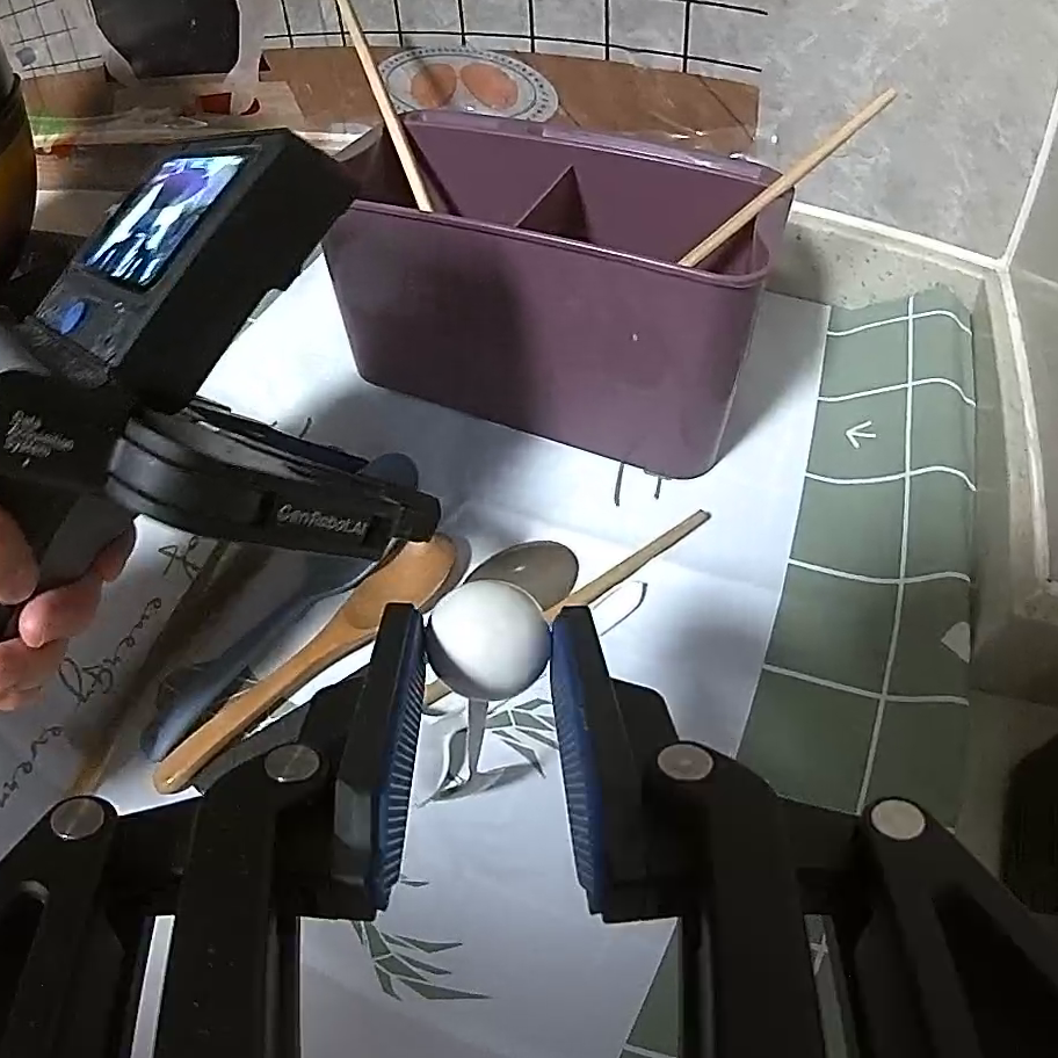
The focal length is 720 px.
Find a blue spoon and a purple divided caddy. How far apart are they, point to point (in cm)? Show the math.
Blue spoon: at (190, 694), depth ≈ 24.3 cm
Purple divided caddy: at (538, 305), depth ≈ 25.6 cm
Gap across the image ≈ 19.6 cm
Depth gap = 25.6 - 24.3 = 1.3 cm
Distance = √(gap across the image² + depth gap²) = √(19.6² + 1.3²) = 19.6 cm
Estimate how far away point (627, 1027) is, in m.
0.155
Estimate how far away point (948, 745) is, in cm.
19.1
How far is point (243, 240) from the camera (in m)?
0.154
